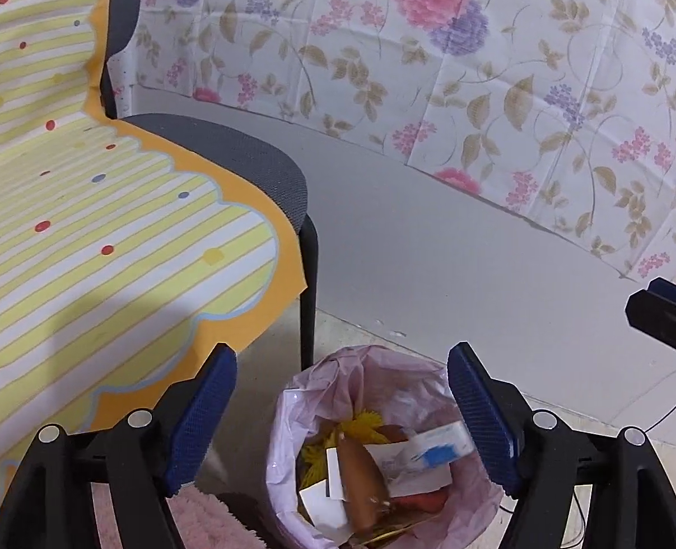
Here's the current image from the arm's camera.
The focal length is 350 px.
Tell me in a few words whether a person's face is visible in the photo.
No, there isn't one.

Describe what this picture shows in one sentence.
Two dark gripper fingers are held over a bin lined with a pale pink bag and holding assorted rubbish, beside a chair with a yellow striped cover and a wall with a floral covering.

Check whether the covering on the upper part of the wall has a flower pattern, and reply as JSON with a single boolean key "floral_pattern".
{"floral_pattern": true}

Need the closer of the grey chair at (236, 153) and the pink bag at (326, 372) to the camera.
the grey chair

